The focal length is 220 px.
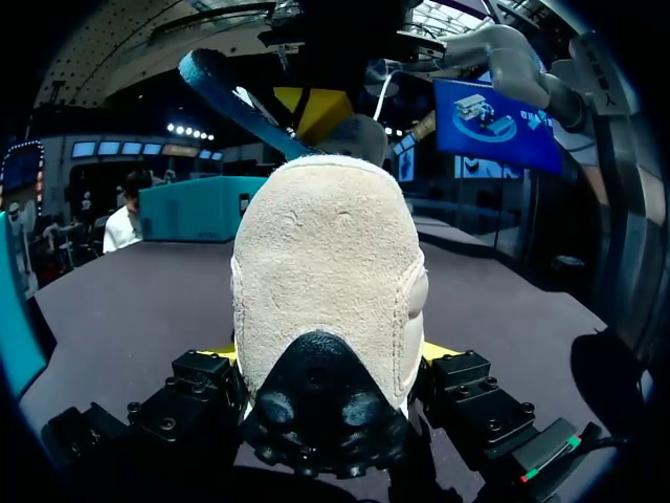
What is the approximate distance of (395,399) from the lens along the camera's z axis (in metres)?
0.07

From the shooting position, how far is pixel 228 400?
6.8 cm

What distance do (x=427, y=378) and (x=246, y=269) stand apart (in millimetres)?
86

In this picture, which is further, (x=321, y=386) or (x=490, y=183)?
(x=490, y=183)

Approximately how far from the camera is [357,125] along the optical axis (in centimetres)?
10.5

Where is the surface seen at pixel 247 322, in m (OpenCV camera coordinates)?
(-0.031, 0.024, 0.073)

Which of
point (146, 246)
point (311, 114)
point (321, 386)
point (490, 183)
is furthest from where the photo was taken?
point (490, 183)

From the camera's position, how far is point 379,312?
2.79 inches

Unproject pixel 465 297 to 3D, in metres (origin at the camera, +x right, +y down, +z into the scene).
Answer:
(0.160, 0.049, 0.230)

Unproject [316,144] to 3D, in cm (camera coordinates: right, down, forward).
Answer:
(-0.9, -6.0, 10.7)

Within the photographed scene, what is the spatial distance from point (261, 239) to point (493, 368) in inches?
6.97

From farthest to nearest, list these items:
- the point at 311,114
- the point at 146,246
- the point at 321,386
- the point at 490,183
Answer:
the point at 490,183
the point at 146,246
the point at 311,114
the point at 321,386

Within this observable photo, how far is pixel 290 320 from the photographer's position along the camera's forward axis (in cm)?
7.1

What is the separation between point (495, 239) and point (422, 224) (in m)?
1.46

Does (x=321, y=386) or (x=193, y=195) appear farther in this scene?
(x=193, y=195)

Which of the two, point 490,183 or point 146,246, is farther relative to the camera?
point 490,183

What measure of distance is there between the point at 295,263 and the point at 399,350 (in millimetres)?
47

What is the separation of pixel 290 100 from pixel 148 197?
0.54 metres

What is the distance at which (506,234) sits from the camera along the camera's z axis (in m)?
1.65

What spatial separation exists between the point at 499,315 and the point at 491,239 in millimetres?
2028

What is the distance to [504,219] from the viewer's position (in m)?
2.04

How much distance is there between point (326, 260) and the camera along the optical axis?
73 millimetres

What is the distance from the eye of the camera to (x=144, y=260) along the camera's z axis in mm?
309
